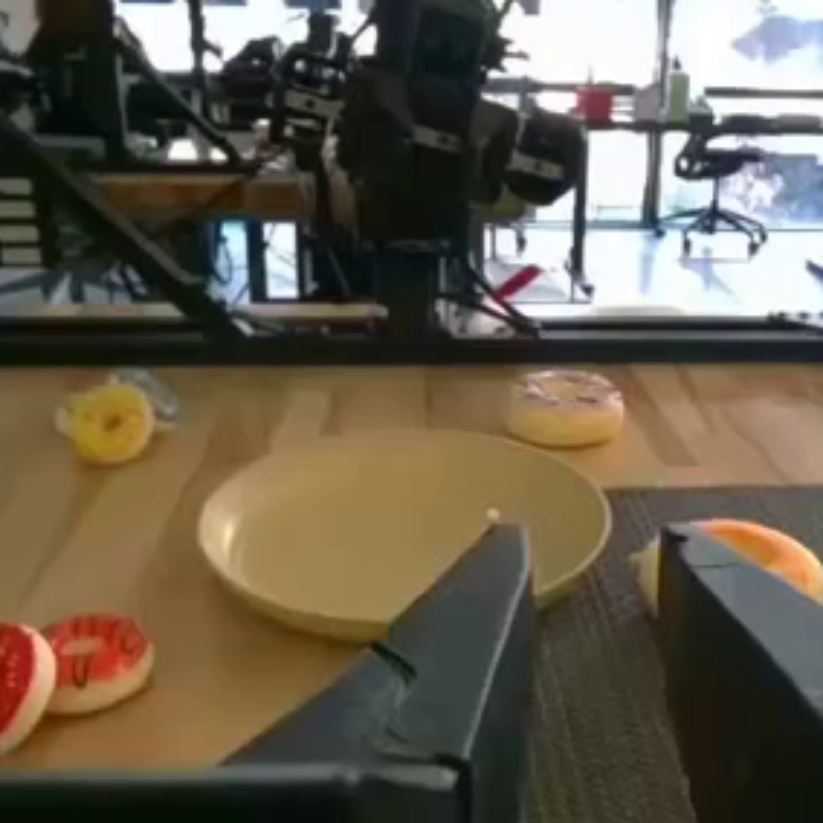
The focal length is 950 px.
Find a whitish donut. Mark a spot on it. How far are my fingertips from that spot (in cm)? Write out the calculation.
Where the fingertips would meet: at (614, 583), depth ≈ 10.9 cm
Whitish donut: at (566, 407), depth ≈ 62.6 cm
Ahead = object depth - fingertip depth = 62.6 - 10.9 = 51.7 cm
Right of the fingertips ≈ 1.8 cm
Down from the fingertips ≈ -2.9 cm
Straight-line distance = √(ahead² + right² + down²) = √(51.7² + 1.8² + (-2.9)²) = 51.8 cm
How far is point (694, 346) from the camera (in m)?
0.79
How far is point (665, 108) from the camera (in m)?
3.84
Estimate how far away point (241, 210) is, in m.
1.84
